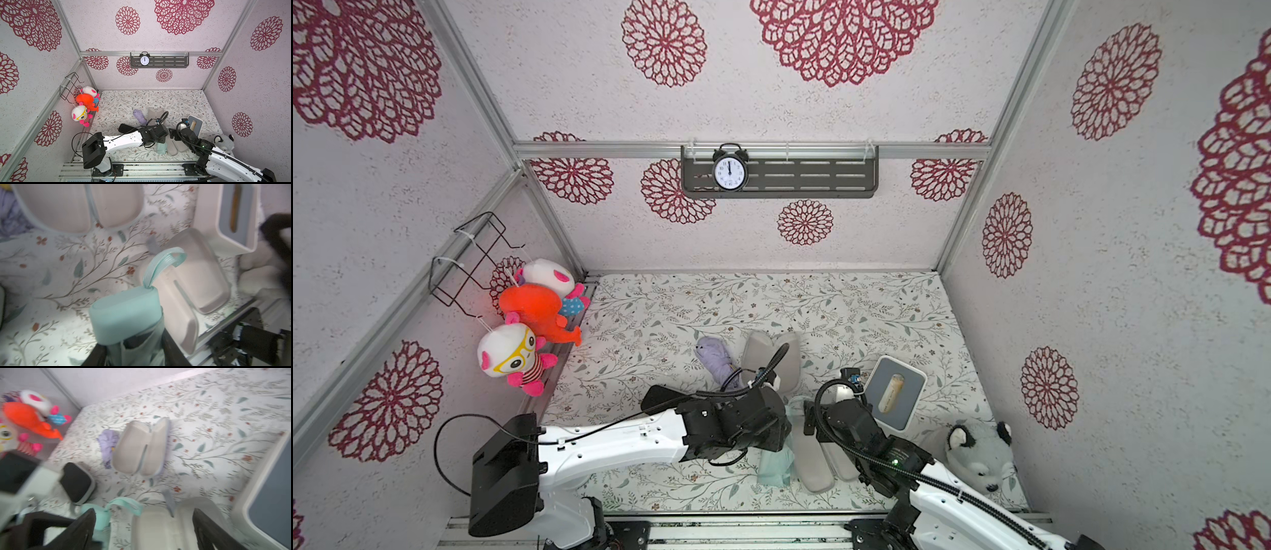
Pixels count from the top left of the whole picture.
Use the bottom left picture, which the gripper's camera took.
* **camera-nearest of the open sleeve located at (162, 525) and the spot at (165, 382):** The open sleeve located at (162, 525)
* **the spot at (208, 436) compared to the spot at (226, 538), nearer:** The spot at (226, 538)
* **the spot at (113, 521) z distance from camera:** 259 mm
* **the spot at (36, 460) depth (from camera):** 100 mm
